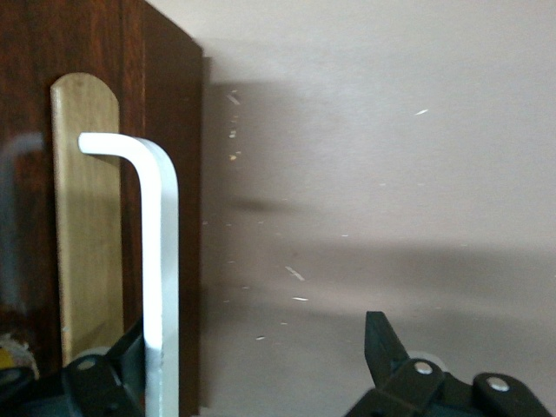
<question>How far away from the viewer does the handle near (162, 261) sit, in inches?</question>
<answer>It's about 5 in away.</answer>
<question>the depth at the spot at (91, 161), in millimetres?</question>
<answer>The spot at (91, 161) sits about 144 mm away.</answer>
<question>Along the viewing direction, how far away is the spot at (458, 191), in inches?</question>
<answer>The spot at (458, 191) sits about 9 in away.</answer>
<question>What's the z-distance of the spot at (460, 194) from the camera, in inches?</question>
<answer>Maybe 9 in.</answer>
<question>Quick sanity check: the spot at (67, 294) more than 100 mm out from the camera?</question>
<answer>yes</answer>
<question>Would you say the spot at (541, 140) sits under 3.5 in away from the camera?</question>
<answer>no</answer>
